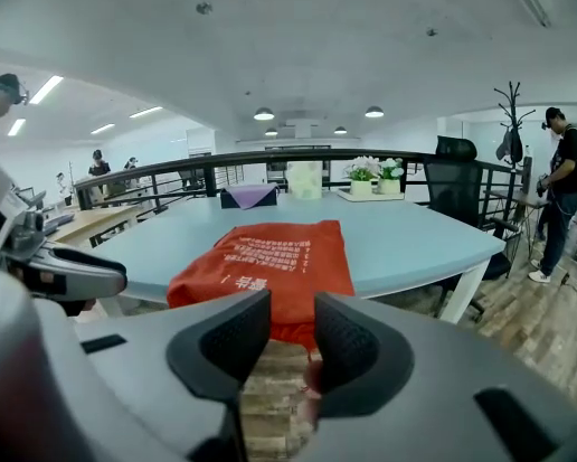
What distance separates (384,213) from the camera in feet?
1.83

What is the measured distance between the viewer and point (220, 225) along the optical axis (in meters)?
0.52

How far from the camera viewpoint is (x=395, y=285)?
0.26m

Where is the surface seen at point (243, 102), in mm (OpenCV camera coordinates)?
(-1351, -3705, 4005)

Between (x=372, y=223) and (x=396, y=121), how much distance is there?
229.60 inches

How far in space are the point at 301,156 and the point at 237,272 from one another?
35.49 inches

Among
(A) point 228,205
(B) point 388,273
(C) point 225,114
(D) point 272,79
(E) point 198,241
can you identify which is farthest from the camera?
(C) point 225,114

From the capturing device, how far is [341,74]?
120.81 inches

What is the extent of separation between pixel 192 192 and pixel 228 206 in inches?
22.62

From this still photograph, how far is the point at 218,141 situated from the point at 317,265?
580.9 centimetres

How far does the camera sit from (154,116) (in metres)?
3.63

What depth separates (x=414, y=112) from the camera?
328.0 cm

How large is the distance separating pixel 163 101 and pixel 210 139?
2790 millimetres

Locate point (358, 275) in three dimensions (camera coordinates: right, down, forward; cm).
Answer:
(11.4, 7.5, 26.5)

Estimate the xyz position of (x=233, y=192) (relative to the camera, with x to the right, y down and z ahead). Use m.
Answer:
(-0.233, -0.157, 0.676)

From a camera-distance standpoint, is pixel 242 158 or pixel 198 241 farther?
pixel 242 158

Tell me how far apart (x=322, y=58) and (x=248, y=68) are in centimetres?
165.7

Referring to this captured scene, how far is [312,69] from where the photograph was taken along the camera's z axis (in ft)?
9.61

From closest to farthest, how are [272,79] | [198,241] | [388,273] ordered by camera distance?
1. [388,273]
2. [198,241]
3. [272,79]

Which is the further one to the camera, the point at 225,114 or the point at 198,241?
the point at 225,114

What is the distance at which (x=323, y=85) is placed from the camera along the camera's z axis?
353.7 cm

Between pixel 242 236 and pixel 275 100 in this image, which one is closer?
pixel 242 236

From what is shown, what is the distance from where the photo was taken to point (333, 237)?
13.54 inches
